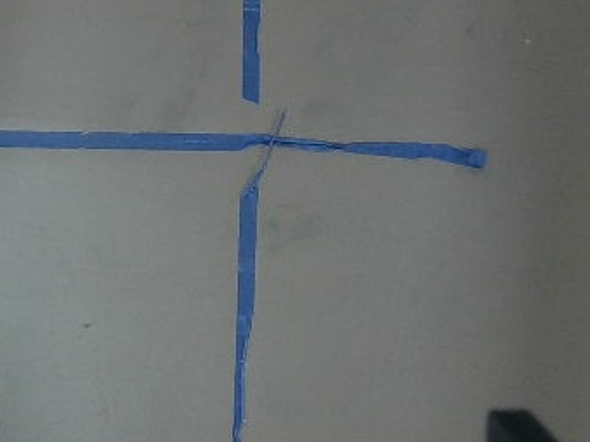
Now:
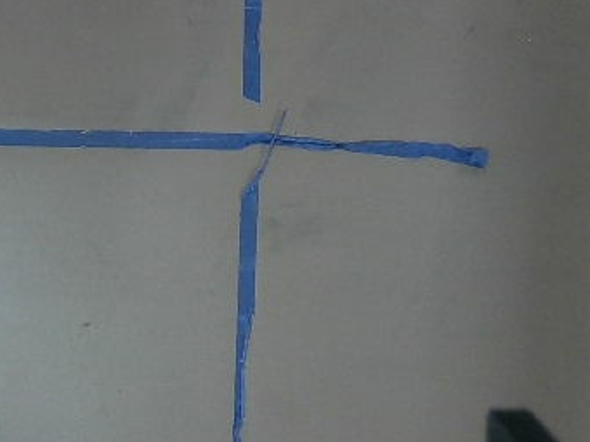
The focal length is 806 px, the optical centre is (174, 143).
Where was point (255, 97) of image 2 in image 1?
[254, 99]
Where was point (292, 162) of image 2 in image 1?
[291, 163]
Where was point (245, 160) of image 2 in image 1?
[244, 161]
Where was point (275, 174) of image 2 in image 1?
[274, 175]
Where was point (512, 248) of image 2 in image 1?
[511, 249]
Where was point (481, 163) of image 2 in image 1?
[479, 164]
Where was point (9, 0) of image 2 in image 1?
[8, 2]
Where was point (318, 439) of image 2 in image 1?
[318, 439]
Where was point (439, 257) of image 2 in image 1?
[438, 257]
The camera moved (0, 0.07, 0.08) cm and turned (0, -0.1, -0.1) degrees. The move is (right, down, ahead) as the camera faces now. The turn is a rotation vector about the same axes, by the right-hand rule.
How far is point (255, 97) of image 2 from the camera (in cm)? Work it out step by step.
Same point in image 1: (254, 99)
Lens distortion: small
Corrected for the turn = (254, 99) rotated by (0, 0.1, 0.1) degrees = (255, 99)
Shift in y = 99 - 97 = 2 px, too small to triangulate
Depth by eye ≈ 46.2 cm
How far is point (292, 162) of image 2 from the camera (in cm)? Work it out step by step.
Same point in image 1: (291, 163)
Lens distortion: small
Corrected for the turn = (291, 163) rotated by (0, 0.1, 0.1) degrees = (292, 163)
Shift in y = 163 - 162 = 1 px, too small to triangulate
Depth by eye ≈ 46.3 cm
